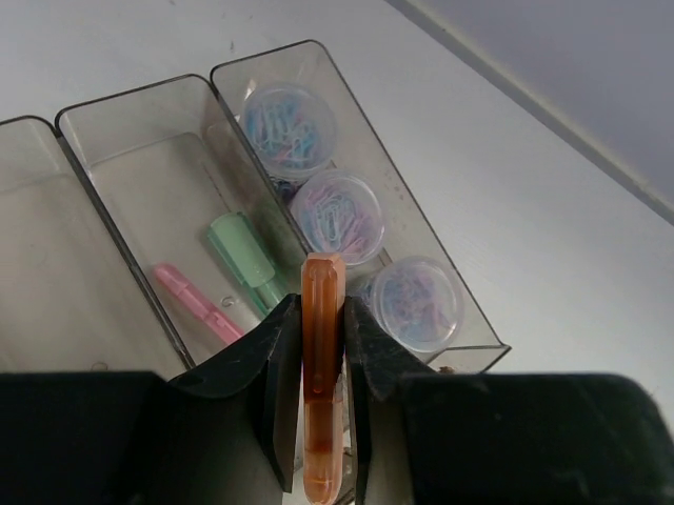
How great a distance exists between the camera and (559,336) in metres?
0.344

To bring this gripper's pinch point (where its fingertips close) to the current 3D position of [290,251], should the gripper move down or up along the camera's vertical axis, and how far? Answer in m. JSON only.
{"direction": "up", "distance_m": 0.020}

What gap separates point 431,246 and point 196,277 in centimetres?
14.2

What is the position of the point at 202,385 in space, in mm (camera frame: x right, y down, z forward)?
(-23, 22, 70)

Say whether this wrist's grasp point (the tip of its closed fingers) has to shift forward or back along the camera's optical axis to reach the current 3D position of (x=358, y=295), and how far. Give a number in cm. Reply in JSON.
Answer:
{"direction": "forward", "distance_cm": 8.7}

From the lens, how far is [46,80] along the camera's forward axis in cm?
24.4

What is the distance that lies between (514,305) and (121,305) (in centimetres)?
28.4

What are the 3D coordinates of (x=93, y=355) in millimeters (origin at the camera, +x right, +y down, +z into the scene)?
(-133, 52, 219)

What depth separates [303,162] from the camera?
23.8 cm

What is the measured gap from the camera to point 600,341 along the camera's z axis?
36.0 centimetres

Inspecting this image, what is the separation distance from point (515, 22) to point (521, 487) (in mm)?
448

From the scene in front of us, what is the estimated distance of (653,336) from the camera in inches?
15.24

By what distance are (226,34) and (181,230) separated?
15.4cm

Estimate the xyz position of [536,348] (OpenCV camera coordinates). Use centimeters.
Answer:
(15.9, 7.3, 33.1)

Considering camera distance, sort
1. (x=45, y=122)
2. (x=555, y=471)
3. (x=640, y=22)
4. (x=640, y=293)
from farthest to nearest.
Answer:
(x=640, y=293), (x=640, y=22), (x=45, y=122), (x=555, y=471)

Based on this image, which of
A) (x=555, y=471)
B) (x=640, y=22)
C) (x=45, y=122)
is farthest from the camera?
(x=640, y=22)

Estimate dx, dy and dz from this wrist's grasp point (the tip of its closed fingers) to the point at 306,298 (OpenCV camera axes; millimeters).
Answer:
(-4, -5, -29)

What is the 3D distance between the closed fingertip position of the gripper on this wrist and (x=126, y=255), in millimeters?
99

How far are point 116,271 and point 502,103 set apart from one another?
0.357m

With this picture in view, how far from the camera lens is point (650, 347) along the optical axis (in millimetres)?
382

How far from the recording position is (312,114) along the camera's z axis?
0.245 metres

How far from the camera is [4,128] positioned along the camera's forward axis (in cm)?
18.1

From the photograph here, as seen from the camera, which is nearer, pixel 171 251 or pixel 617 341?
pixel 171 251

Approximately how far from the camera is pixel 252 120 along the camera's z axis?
23.2 centimetres

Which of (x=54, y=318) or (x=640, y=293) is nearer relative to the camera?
(x=54, y=318)

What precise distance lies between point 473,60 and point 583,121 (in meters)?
0.140

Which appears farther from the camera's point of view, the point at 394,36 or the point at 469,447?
the point at 394,36
